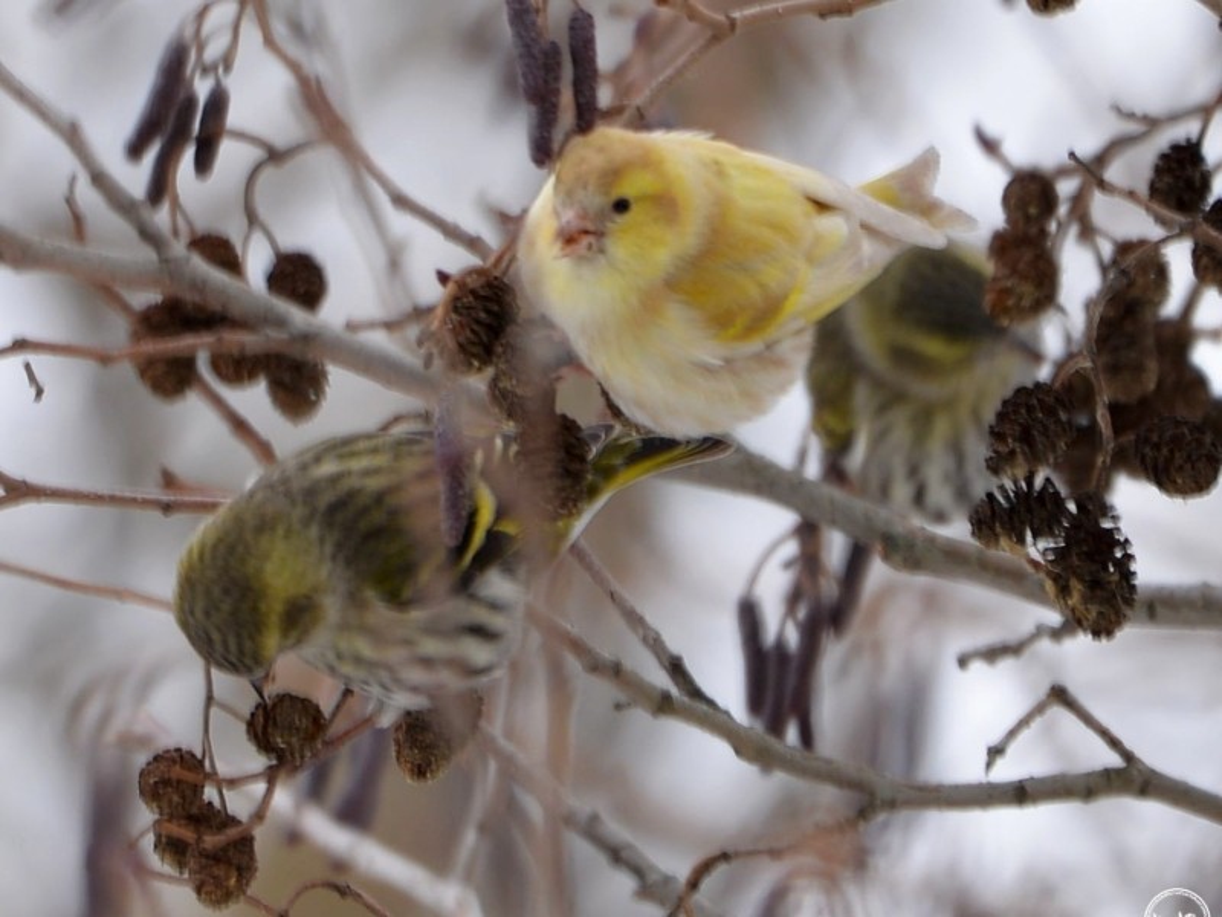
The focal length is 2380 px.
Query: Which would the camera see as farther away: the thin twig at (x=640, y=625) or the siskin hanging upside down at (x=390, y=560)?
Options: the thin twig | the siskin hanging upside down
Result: the siskin hanging upside down
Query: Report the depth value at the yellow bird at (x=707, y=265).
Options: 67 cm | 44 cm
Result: 44 cm
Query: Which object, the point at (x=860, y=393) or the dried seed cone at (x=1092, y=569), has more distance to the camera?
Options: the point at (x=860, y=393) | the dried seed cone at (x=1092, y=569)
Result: the point at (x=860, y=393)
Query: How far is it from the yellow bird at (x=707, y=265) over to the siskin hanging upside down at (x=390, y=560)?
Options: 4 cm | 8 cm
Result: 8 cm
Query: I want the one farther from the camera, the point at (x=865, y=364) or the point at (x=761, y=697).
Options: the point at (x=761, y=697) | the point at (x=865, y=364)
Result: the point at (x=865, y=364)
